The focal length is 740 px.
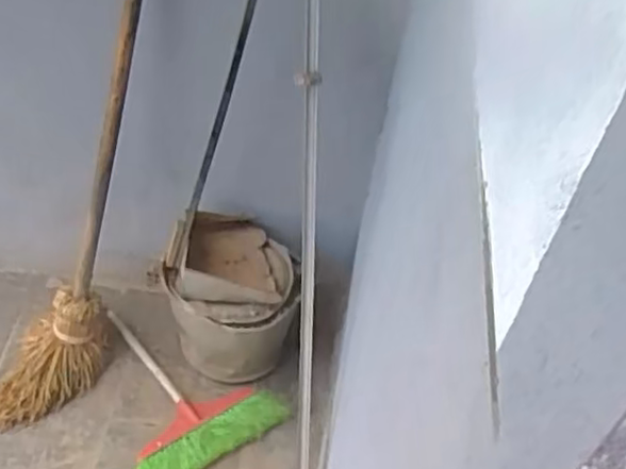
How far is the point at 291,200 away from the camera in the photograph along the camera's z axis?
1879 mm

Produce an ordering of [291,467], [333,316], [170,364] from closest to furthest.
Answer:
1. [291,467]
2. [170,364]
3. [333,316]

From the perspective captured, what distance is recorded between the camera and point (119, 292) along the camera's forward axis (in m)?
2.06

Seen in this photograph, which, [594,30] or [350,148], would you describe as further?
[350,148]

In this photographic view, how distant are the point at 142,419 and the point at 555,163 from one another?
4.892ft

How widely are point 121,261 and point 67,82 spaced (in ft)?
1.96

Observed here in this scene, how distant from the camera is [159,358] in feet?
5.99

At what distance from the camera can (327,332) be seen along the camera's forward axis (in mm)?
1966

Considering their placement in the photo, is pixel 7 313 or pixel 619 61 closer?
pixel 619 61

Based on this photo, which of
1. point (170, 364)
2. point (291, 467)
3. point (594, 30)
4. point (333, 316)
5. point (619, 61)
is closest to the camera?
point (619, 61)

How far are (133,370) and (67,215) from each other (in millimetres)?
444

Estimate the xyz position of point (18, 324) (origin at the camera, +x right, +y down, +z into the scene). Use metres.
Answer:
(-0.769, 0.234, 1.840)

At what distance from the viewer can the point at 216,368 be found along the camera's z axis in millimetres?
1727

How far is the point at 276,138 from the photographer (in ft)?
5.89

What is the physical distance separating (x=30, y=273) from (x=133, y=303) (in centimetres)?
31.2

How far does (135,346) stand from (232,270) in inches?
13.53

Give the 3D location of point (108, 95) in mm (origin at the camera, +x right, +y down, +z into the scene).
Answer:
(-430, -289, 1528)

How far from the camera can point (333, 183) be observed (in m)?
1.98

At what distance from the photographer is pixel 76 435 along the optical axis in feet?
5.25

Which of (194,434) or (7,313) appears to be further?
(7,313)

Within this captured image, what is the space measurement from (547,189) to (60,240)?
5.857 feet

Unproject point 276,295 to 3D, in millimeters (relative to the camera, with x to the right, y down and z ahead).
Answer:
(-84, 132, 1592)

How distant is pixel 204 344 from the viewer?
167.4cm
